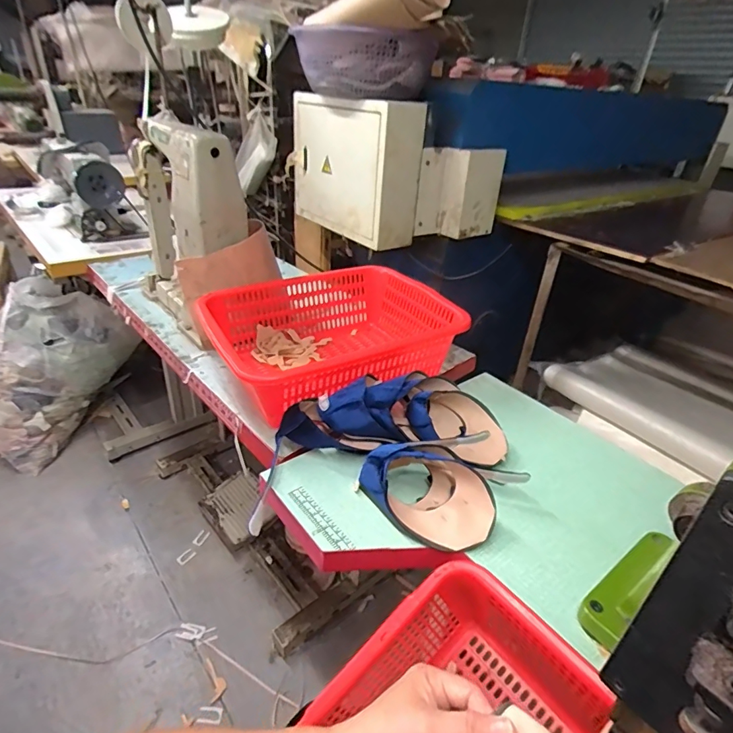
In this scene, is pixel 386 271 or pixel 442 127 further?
pixel 442 127

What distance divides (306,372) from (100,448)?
128.9 centimetres

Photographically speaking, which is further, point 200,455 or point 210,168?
point 200,455

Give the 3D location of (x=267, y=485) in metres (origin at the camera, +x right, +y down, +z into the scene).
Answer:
(-0.132, 0.159, 0.614)

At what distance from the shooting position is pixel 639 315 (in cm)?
187.6

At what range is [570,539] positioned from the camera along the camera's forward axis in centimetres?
58.4

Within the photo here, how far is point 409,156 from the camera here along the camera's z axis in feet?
4.069

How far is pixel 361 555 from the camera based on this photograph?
1.815 feet

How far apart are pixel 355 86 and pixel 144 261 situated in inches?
29.12

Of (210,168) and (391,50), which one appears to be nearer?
(210,168)

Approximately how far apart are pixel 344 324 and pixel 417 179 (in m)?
0.550

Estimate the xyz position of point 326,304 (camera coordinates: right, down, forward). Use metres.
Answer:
(-0.086, -0.134, 0.983)

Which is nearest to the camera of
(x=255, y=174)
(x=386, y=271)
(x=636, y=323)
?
(x=386, y=271)

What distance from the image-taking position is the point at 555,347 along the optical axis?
2052mm

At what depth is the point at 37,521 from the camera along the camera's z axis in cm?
140.1

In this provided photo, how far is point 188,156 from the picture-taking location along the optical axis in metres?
0.802

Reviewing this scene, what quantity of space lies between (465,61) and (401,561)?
5.019 feet

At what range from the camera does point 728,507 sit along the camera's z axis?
170 millimetres

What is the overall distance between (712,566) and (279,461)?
56.6 centimetres

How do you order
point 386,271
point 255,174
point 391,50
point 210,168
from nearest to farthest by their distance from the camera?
point 210,168 → point 386,271 → point 391,50 → point 255,174

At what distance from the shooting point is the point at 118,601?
3.958 feet

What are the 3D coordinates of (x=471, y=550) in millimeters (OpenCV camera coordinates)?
(126, 222, 553)

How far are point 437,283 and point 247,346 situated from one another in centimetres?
79.1
